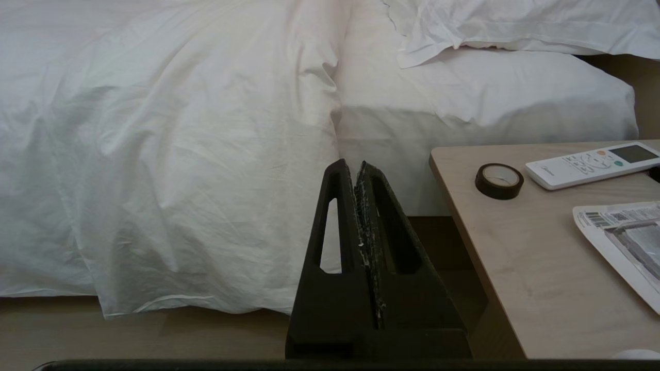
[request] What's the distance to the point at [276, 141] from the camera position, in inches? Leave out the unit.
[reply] 17.6
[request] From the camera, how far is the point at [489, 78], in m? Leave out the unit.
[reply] 0.543
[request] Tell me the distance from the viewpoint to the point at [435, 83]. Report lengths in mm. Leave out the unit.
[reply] 540
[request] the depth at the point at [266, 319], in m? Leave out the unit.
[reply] 0.810
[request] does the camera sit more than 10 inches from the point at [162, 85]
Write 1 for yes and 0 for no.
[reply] 1
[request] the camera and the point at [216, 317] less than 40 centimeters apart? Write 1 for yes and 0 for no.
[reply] 0
